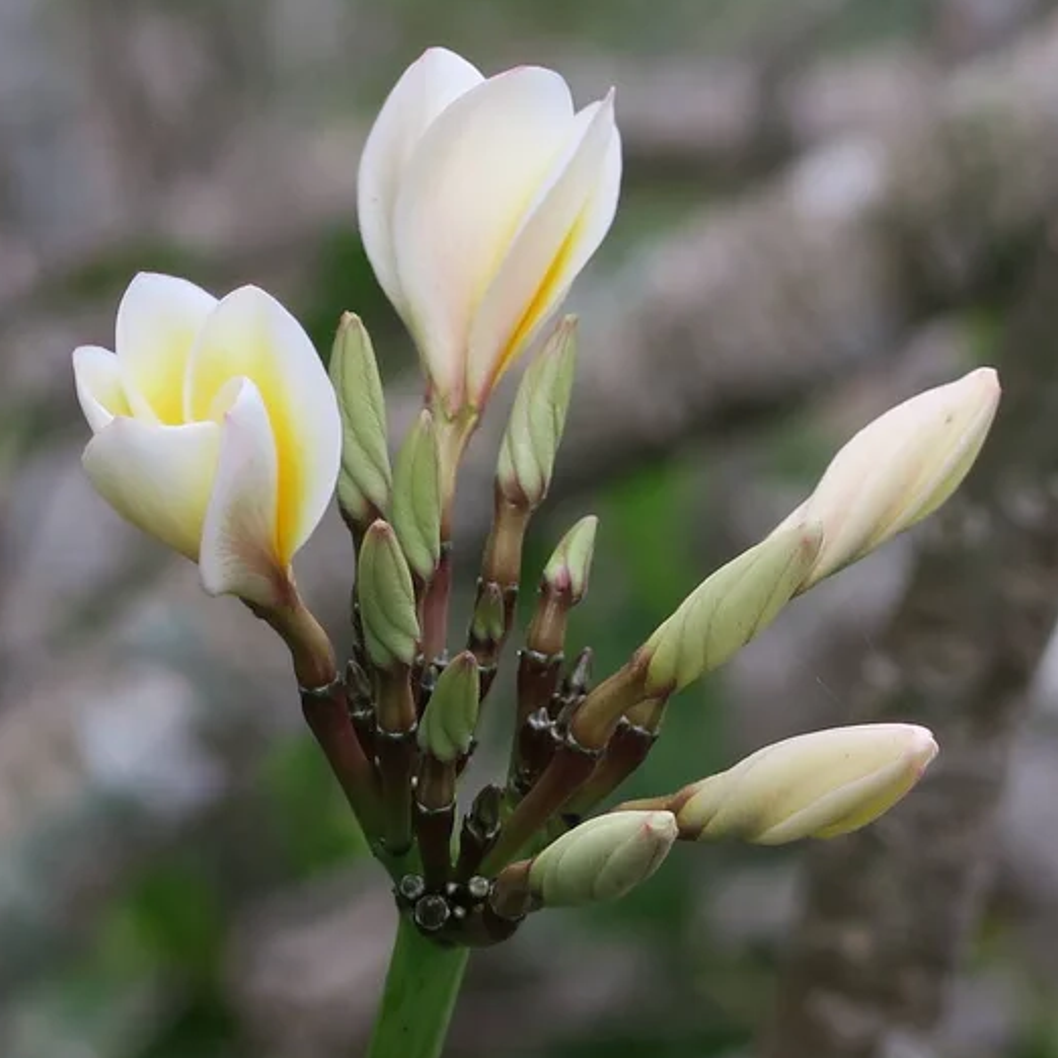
The white plumeria flower at 481,211 lies at roughly thirteen inches from the camera.
The distance from the camera to the cream colored petal at 471,205 is thirteen inches.
In camera coordinates, the flower cluster at 317,440 has a depth of twelve inches.
The photo places pixel 963,440 at a depth of thirteen inches.
Straight-line distance, the flower bud at 807,785 to the bud sheath at 359,424: three inches.
The distance from the camera to the flower bud at 807,785 is twelve inches.
Measured in 3D, the distance from the flower cluster at 317,440 to pixel 963,440 is three inches.
The camera is separated from the bud sheath at 359,424 by thirteen inches.
